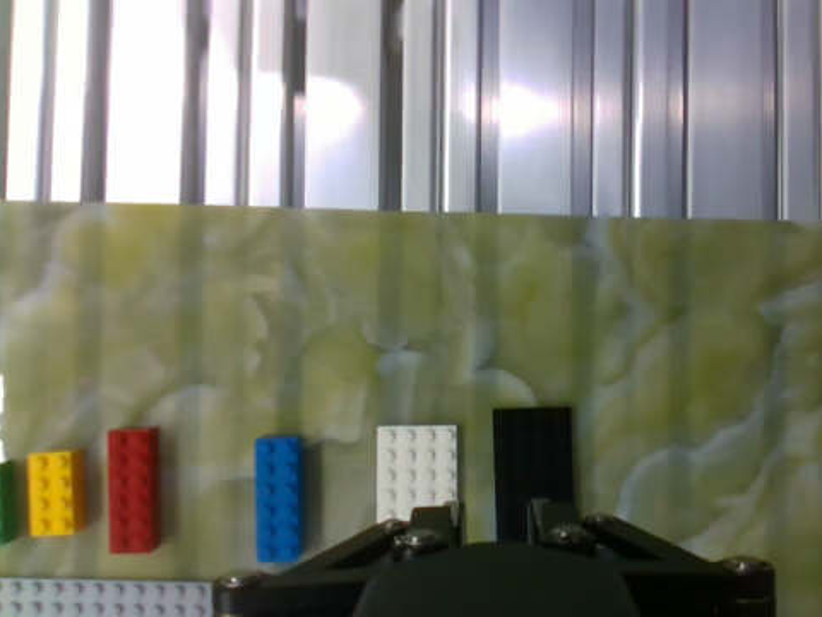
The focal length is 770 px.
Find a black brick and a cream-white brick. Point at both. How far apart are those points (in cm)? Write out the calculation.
Black brick: pixel (531, 461), depth ≈ 31.5 cm
Cream-white brick: pixel (418, 472), depth ≈ 31.2 cm
Offset across the image ≈ 4.6 cm
Depth offset = 31.5 - 31.2 = 0.3 cm
Distance = √(offset across the image² + depth offset²) = √(4.6² + 0.3²) = 4.6 cm
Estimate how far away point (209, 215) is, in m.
0.32
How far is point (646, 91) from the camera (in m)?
0.33
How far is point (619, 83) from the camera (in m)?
0.33
